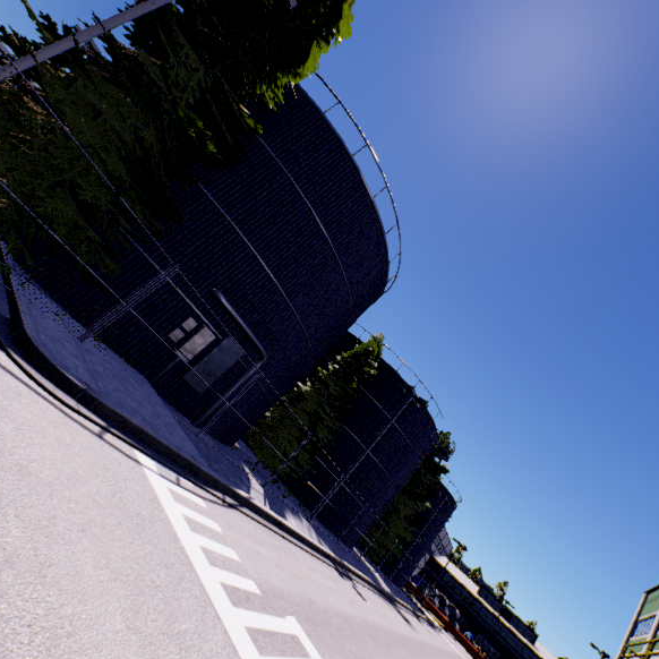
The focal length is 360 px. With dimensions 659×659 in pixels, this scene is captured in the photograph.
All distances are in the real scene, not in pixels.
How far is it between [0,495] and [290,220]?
12.9 m

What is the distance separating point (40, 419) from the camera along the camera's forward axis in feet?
15.9

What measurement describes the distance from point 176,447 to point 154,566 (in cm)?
416

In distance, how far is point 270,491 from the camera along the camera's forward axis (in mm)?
17242

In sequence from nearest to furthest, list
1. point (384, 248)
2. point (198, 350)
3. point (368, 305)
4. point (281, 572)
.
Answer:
point (281, 572)
point (198, 350)
point (384, 248)
point (368, 305)

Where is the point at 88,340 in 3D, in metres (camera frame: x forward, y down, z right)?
(9.92, 0.27, -6.57)

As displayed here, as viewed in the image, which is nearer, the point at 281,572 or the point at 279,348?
the point at 281,572

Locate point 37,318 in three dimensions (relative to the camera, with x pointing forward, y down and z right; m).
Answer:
(7.43, -0.24, -5.98)

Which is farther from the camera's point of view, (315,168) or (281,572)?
(315,168)

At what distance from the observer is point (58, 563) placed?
3133 mm

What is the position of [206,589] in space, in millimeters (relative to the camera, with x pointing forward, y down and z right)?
(4926, 3427, -1626)

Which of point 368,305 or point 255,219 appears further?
point 368,305

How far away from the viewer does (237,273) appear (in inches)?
542

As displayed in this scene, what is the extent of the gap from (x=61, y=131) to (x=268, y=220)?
6855mm

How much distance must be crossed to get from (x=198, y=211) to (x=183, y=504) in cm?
997

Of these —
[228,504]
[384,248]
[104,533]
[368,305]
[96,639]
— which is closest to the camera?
[96,639]

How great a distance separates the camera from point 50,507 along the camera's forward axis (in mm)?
3609

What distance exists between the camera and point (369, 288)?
19507 millimetres

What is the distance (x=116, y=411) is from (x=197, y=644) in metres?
4.37

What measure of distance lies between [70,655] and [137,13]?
35.4 ft

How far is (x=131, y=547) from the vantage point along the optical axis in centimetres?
424

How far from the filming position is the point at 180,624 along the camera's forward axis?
3.87m

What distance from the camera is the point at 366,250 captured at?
17.5 m
